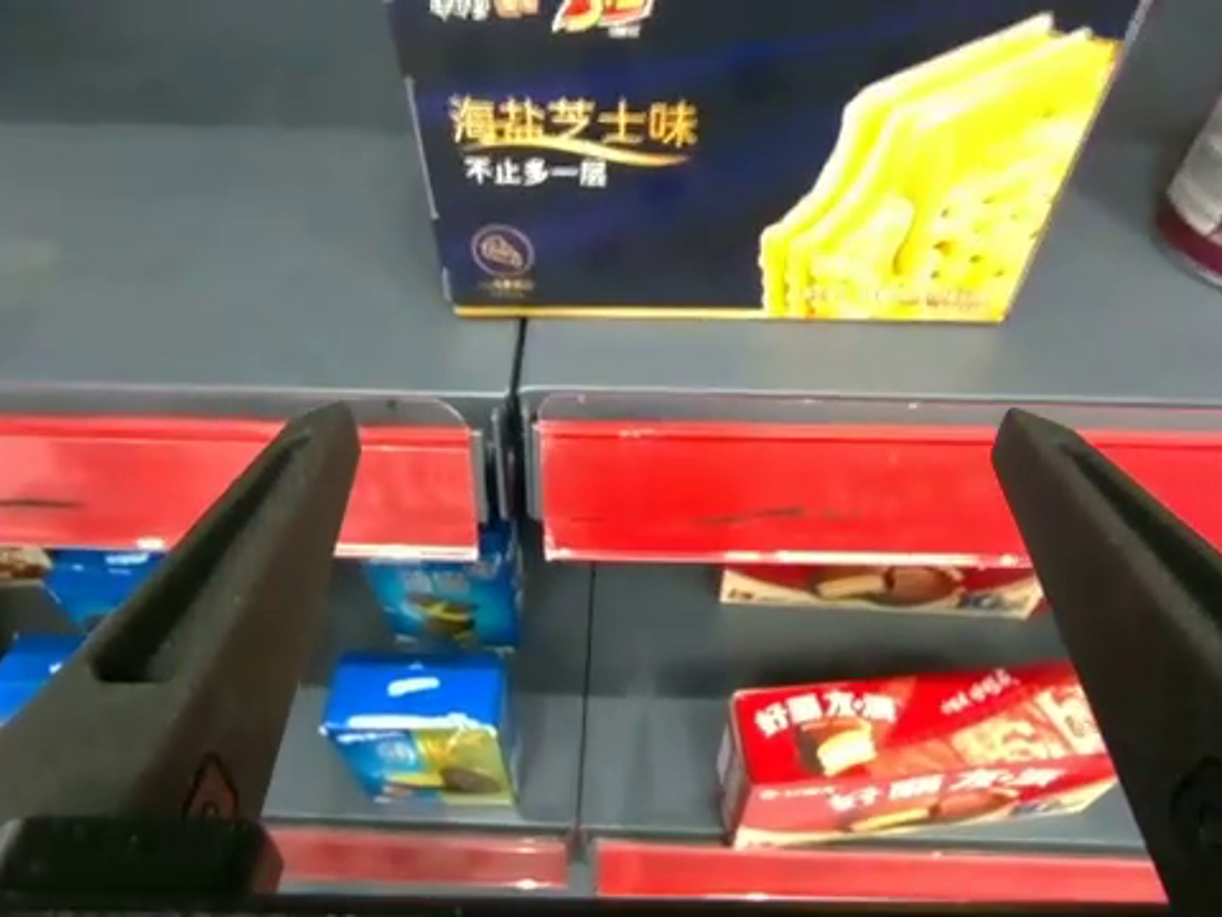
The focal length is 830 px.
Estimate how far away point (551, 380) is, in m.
0.23
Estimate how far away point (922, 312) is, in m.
0.24
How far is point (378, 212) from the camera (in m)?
0.28
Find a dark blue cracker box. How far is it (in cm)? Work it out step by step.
Pixel: (418, 729)
Endpoints: (322, 728), (510, 728)
Size in the image = 510 − 322 = 188 px
True size ≈ 10.2 cm
Depth = focal length × true size ÷ size in the image = 830 × 10.2 ÷ 188 = 45.0 cm
